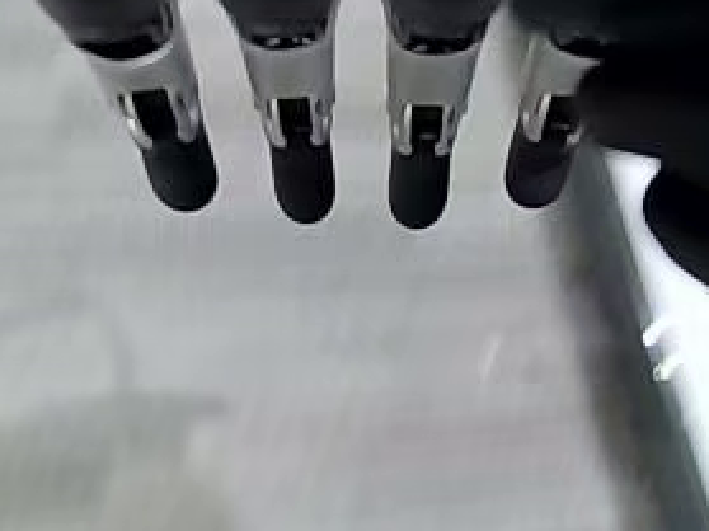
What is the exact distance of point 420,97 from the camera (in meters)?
0.15

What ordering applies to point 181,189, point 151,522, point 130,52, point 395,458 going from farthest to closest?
1. point 395,458
2. point 151,522
3. point 181,189
4. point 130,52

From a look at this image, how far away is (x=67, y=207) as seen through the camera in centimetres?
69.4

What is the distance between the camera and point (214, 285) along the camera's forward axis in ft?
2.23

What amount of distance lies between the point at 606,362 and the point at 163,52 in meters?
0.64

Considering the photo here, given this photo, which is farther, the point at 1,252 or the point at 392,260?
the point at 392,260

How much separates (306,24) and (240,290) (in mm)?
561

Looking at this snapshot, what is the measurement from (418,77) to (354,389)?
529mm

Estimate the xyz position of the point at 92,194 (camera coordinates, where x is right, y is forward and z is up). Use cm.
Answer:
(-21.9, 70.6, 5.6)

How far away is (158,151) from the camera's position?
0.601ft

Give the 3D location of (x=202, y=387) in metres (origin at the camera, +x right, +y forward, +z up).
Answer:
(-0.121, 0.633, -0.098)

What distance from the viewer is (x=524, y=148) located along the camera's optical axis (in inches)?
7.16

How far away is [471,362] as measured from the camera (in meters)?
0.69

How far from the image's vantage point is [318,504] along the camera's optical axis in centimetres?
59.9

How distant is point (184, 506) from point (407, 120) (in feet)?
1.62

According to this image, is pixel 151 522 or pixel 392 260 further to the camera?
pixel 392 260

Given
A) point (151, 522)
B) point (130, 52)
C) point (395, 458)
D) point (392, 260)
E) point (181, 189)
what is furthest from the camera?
point (392, 260)

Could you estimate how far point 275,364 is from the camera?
25.73 inches

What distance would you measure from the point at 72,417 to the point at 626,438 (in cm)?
46.0

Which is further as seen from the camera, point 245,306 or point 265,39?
point 245,306

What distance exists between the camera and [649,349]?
59.9 centimetres

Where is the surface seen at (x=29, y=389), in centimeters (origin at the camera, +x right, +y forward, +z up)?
(-24.4, 61.1, -9.6)

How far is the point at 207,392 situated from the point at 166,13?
537 mm
